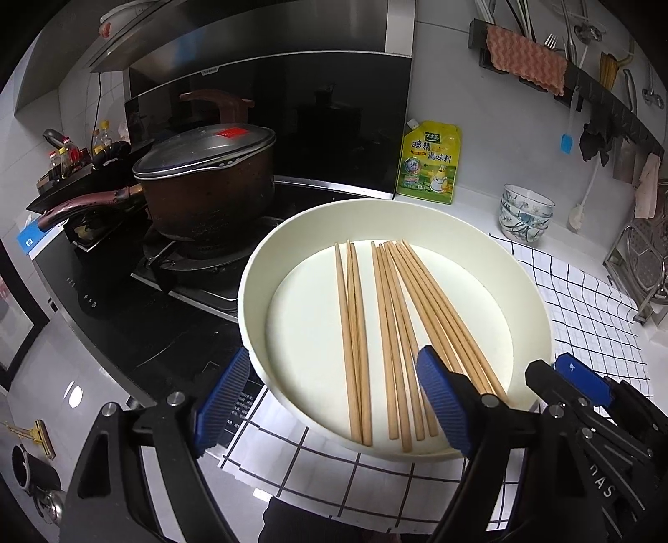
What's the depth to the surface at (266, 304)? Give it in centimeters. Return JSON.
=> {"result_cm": 24.3}
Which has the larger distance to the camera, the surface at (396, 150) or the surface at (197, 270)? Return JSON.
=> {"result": "surface at (396, 150)"}
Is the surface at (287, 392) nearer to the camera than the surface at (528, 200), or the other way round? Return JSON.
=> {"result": "surface at (287, 392)"}
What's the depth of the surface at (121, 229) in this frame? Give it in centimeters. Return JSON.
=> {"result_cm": 40.7}
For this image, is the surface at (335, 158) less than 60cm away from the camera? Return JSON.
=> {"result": true}
